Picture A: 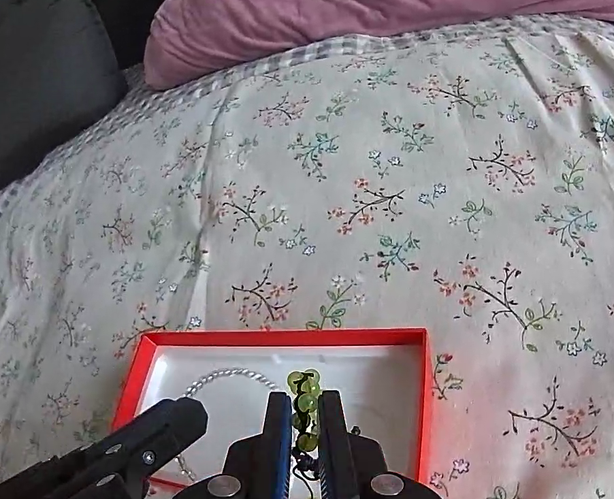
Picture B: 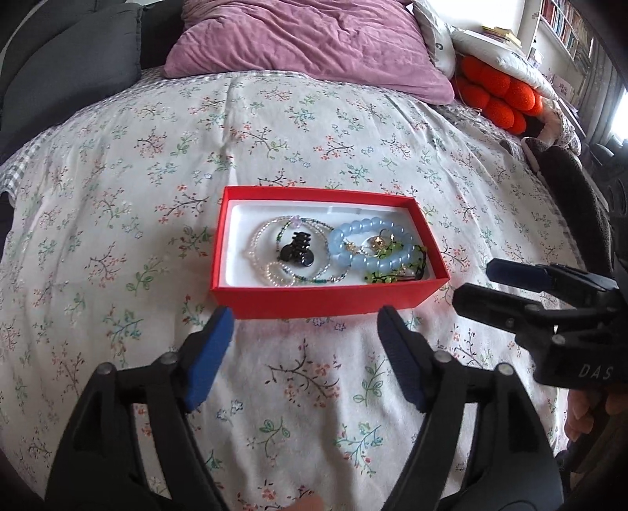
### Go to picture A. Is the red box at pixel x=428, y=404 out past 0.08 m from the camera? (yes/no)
Yes

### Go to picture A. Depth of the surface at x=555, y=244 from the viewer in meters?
0.248

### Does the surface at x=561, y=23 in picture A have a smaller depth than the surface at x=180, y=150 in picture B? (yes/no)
No

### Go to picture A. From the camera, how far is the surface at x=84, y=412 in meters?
0.291

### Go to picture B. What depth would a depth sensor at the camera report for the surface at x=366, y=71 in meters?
0.475

